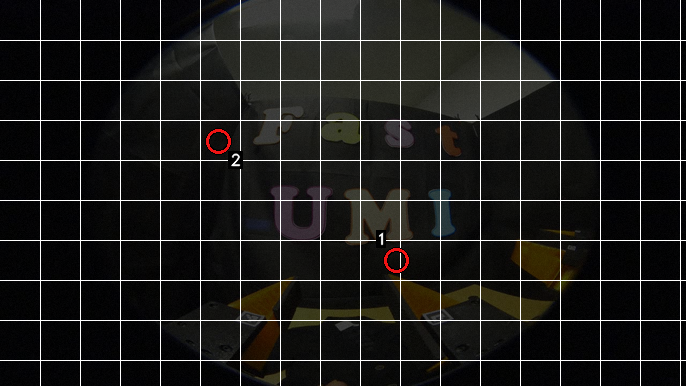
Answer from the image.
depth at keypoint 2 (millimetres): 682
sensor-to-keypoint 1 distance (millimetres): 742
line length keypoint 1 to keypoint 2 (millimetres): 1151
